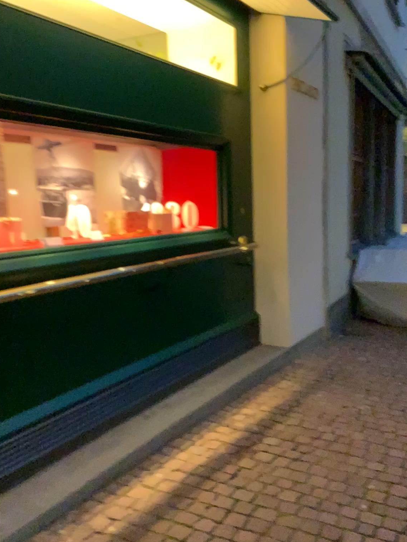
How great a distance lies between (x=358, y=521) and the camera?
251 centimetres

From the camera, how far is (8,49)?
8.39 ft

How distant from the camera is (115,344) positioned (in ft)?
10.9

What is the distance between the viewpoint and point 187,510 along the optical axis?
2.56 meters

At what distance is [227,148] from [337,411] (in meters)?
2.16

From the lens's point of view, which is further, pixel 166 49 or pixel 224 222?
pixel 224 222

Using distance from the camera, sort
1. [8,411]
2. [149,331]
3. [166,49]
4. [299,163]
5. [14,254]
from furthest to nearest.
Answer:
1. [299,163]
2. [166,49]
3. [149,331]
4. [14,254]
5. [8,411]

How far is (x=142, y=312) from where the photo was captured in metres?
3.53

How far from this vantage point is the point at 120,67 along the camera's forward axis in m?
3.26

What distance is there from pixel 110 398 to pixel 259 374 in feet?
5.16

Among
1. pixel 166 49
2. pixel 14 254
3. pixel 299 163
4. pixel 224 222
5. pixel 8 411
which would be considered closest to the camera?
pixel 8 411

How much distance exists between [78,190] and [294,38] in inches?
91.7

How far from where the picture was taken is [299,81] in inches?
191

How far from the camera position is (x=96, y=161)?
156 inches

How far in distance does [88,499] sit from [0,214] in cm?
160

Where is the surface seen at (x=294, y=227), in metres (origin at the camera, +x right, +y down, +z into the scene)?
(0.79, -0.38, 4.94)

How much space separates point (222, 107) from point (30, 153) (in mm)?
1721

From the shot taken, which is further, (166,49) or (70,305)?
(166,49)

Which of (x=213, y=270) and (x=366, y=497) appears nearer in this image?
(x=366, y=497)

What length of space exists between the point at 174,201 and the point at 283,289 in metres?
1.21

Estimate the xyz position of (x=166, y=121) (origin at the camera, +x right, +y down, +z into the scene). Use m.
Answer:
(-0.24, -0.97, 3.68)

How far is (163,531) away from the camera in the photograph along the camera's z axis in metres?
2.39

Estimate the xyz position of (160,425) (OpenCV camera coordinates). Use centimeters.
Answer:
(-25, 92, 339)
